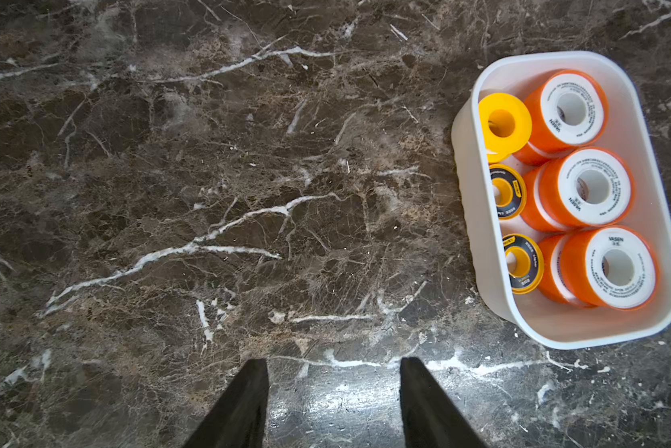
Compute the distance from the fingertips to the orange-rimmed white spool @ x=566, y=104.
33.9 centimeters.

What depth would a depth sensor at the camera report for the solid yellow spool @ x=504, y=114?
27.0 centimeters.

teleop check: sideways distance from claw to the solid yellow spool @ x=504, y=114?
Right 17.3 centimeters.

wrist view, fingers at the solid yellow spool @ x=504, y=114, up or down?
Up.

